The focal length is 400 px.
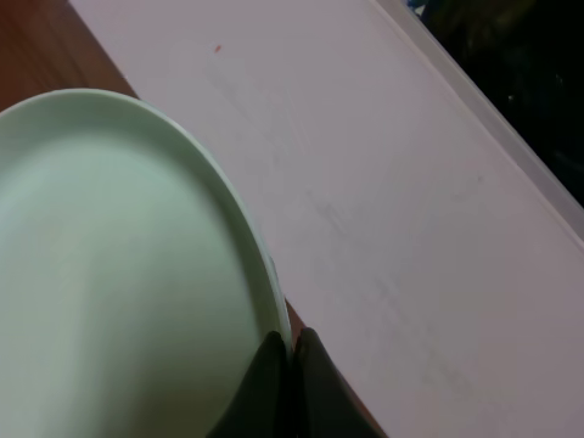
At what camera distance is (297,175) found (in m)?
0.547

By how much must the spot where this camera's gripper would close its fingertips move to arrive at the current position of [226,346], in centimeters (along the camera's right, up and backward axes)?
(-1.8, -0.6, -3.0)

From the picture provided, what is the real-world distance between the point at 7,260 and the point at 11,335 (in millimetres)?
32

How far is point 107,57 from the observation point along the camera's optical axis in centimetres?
65.8

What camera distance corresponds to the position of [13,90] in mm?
482

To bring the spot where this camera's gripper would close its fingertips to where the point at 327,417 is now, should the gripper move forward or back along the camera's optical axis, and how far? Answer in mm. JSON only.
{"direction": "back", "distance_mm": 38}

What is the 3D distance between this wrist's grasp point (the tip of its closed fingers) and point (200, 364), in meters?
0.046

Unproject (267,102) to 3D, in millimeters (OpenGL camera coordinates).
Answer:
(-35, 160, -542)

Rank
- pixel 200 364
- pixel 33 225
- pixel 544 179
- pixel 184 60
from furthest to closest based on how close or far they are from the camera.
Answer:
1. pixel 184 60
2. pixel 544 179
3. pixel 33 225
4. pixel 200 364

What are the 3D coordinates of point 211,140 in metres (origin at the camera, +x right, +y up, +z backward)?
(-0.123, 0.119, -0.593)

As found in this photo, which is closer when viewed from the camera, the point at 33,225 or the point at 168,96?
the point at 33,225

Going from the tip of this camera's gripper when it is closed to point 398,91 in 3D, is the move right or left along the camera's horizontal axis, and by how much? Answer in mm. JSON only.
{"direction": "right", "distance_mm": 130}

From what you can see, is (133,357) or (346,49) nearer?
(133,357)

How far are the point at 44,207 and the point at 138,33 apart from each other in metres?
0.549

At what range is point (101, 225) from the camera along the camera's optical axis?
152mm

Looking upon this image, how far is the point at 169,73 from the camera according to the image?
59.8cm

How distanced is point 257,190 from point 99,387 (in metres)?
0.442

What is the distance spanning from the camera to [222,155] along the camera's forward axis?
0.589m

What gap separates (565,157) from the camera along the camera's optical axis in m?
0.465

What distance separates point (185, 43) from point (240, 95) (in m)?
0.121

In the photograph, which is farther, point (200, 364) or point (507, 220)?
point (507, 220)

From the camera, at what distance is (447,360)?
51.9cm

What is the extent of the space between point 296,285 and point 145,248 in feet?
1.497

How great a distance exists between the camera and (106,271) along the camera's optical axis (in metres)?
0.150

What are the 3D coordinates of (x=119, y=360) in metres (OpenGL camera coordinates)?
(-0.065, -0.053, -0.146)

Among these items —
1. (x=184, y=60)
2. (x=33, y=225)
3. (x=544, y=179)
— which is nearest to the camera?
(x=33, y=225)

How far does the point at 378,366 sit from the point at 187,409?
48.3cm
